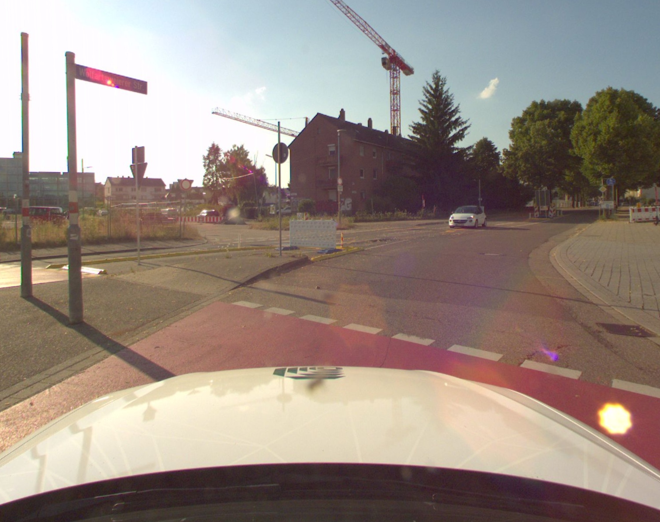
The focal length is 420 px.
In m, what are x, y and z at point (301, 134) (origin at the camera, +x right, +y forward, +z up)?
(-3.77, 53.07, 16.07)

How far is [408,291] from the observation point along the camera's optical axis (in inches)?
302

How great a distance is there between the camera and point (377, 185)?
2177 inches

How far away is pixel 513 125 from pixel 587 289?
72.9 m

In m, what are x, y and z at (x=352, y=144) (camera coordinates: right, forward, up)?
(2.58, 49.48, 13.77)

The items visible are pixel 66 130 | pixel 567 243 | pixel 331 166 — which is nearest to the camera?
pixel 66 130

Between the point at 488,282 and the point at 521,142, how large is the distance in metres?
68.5

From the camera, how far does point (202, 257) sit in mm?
12909

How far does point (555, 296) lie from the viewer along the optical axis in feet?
24.3

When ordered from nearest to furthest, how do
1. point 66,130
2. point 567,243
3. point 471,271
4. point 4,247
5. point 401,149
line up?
point 66,130, point 471,271, point 4,247, point 567,243, point 401,149

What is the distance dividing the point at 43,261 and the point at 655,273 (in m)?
16.1

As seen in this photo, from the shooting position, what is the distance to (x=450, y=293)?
7.52 meters

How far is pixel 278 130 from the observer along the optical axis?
38.0ft

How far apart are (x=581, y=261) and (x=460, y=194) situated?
43.2m

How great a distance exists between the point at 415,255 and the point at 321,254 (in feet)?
9.56

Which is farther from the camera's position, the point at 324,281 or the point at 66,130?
the point at 324,281

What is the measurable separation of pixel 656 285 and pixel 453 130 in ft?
164

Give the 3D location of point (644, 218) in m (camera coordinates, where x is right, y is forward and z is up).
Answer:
(22.32, 31.64, 3.15)

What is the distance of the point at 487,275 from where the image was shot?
944 cm

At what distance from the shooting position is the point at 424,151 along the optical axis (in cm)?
5260

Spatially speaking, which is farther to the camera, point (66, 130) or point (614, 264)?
point (614, 264)

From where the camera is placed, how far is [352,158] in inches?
1959

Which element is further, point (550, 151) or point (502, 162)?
point (502, 162)
